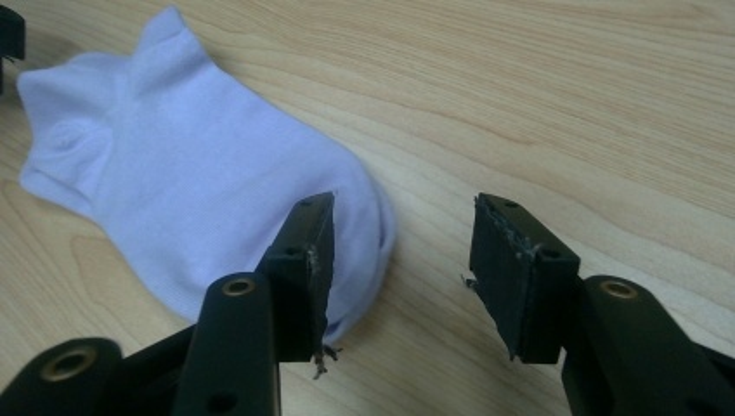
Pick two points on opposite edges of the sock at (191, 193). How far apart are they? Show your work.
True span ~ 8.4 cm
Edge pixels: (132, 267), (266, 103)
Span in the image = sqrt((266 - 132)**2 + (267 - 103)**2) = 212 px
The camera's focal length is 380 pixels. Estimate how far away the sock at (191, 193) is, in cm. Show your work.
Depth = focal length * true span / span in the image = 380 * 8.4 / 212 = 15.1 cm
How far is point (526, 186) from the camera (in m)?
0.141
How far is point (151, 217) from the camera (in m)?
0.144
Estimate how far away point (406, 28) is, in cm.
18.6
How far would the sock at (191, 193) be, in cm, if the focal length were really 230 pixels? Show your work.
Depth = focal length * true span / span in the image = 230 * 8.4 / 212 = 9.1 cm
